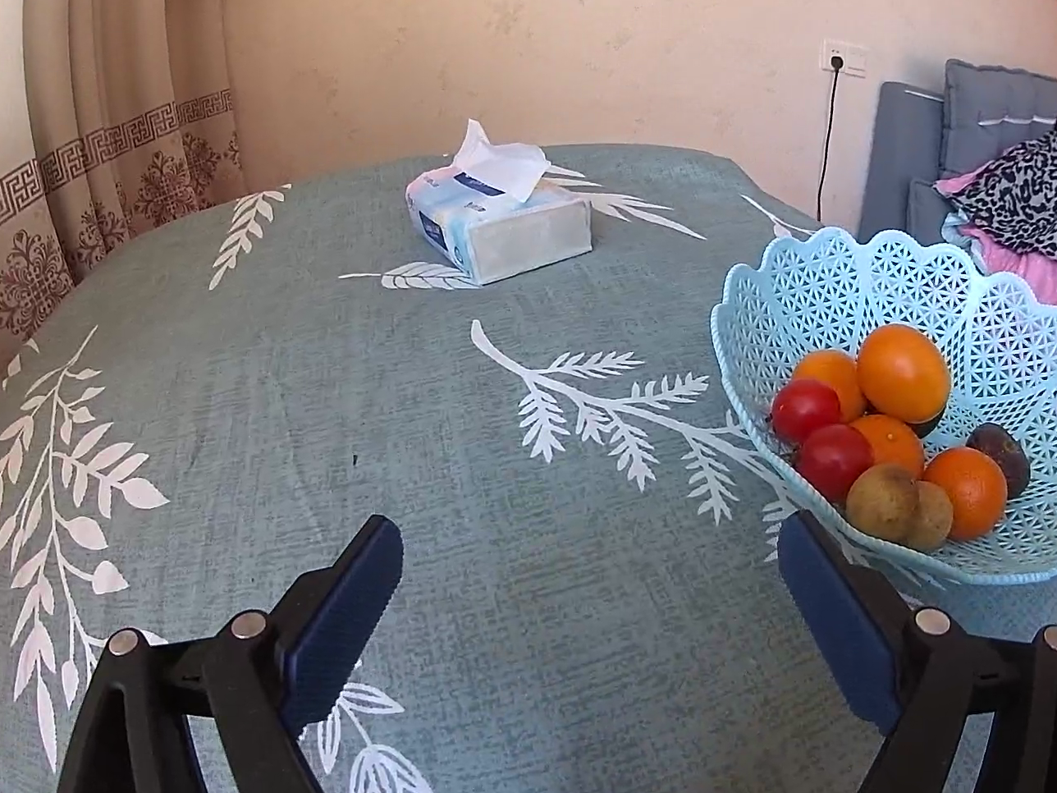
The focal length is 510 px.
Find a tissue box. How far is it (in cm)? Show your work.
Pixel: (496, 237)
Edge pixels: (488, 283), (503, 193)
Size in pixels = sqrt((503 - 488)**2 + (283 - 193)**2) = 91 px
Physical size ~ 5.9 cm
Depth = focal length * physical size / size in pixels = 510 * 5.9 / 91 = 33.1 cm
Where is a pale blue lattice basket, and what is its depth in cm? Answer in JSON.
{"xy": [830, 289], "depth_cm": 25.8}
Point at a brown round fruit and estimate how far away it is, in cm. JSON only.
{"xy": [884, 497], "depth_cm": 13.9}
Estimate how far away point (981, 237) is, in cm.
101.9
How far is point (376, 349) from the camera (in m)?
0.264
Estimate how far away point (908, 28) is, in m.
1.046
